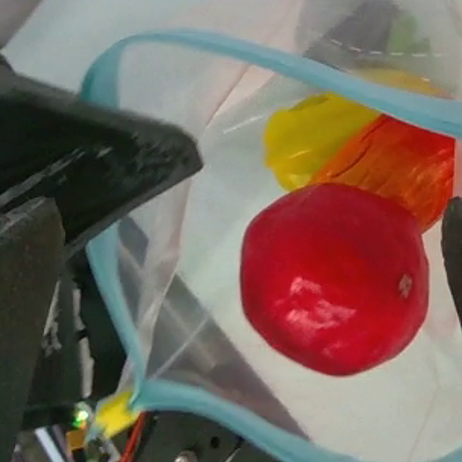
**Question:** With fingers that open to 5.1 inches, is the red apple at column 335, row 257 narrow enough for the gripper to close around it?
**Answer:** yes

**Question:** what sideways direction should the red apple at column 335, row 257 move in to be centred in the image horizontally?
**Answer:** left

